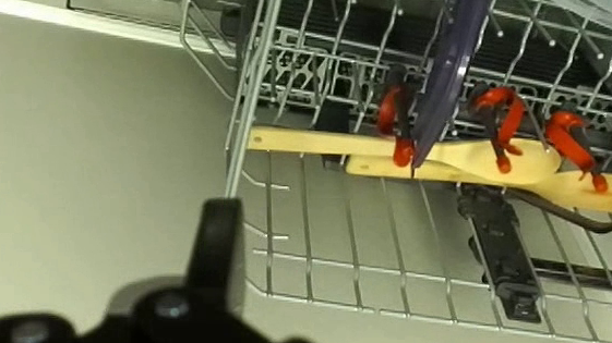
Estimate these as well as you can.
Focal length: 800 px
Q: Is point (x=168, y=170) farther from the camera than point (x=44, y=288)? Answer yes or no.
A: yes
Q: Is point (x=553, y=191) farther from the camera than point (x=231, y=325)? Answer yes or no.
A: yes
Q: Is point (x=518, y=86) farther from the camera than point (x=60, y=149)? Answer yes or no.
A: no
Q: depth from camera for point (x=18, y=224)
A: 773 mm
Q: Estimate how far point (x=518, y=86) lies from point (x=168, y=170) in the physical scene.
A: 393 mm
